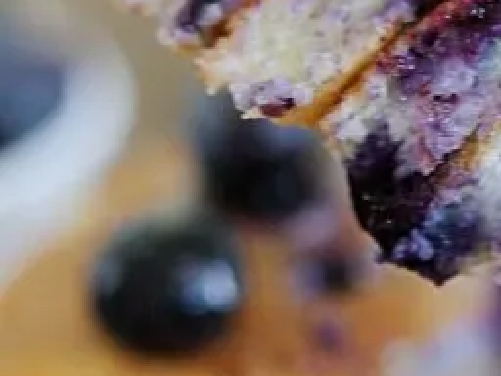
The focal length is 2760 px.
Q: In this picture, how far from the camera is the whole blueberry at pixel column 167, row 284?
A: 0.27 m or so.
